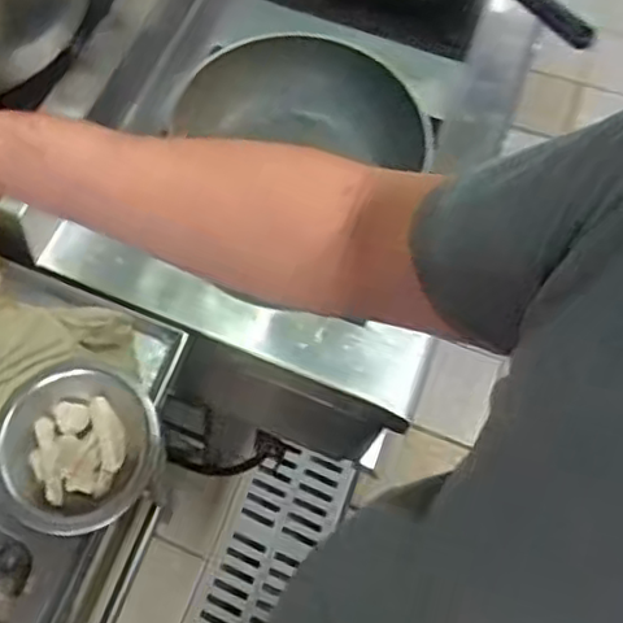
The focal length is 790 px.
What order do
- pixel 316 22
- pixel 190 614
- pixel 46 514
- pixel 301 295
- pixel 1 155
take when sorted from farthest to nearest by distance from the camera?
pixel 190 614, pixel 316 22, pixel 46 514, pixel 301 295, pixel 1 155

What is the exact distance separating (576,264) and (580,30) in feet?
2.779

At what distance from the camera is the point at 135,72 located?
3.248 feet

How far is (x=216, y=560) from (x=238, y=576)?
5.4 cm

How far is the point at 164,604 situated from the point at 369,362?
94.4cm

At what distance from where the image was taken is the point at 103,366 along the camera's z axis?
0.769 m

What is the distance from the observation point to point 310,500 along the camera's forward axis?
1.705 metres

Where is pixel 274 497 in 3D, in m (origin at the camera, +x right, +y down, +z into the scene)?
(-0.084, 0.386, 1.694)

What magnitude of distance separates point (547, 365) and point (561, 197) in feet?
0.248

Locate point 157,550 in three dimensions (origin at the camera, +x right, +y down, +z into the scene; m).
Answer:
(-0.313, 0.479, 1.600)

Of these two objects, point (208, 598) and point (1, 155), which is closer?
point (1, 155)

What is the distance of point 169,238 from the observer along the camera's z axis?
50.0 cm

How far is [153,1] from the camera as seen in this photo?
980 mm

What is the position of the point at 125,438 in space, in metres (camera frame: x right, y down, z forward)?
(-0.174, 0.117, 0.727)

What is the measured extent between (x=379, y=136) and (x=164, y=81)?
290 millimetres

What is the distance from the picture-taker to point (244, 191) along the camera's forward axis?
1.618ft

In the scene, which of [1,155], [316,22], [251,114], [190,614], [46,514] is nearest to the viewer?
[1,155]

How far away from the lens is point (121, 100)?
99.1 centimetres

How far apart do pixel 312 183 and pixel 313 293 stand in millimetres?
71

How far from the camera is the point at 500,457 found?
33.1 centimetres

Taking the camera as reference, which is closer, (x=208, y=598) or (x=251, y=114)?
(x=251, y=114)

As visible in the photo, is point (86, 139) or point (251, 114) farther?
point (251, 114)

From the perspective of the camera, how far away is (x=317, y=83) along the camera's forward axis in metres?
0.956
